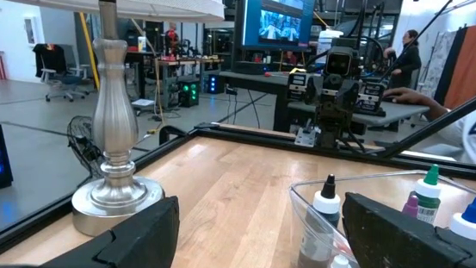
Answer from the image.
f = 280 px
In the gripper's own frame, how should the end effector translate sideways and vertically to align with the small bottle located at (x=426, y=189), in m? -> 0.21 m right, then 0.09 m down.
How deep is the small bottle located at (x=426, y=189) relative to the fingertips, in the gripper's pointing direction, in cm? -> 18 cm.
